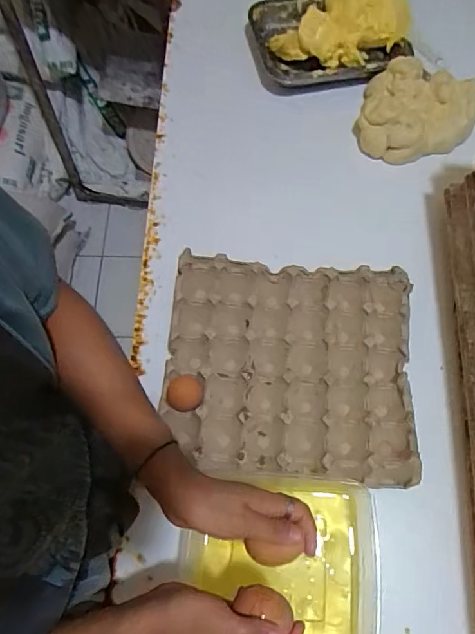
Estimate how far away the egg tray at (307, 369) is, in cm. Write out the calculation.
Opposite edges: (162, 395), (411, 395)
Actual size ≈ 32.5 cm
Apparent size = 411 − 162 = 249 px
Focal length ≈ 440 px
Distance = focal length × actual size / apparent size = 440 × 32.5 / 249 = 57.4 cm
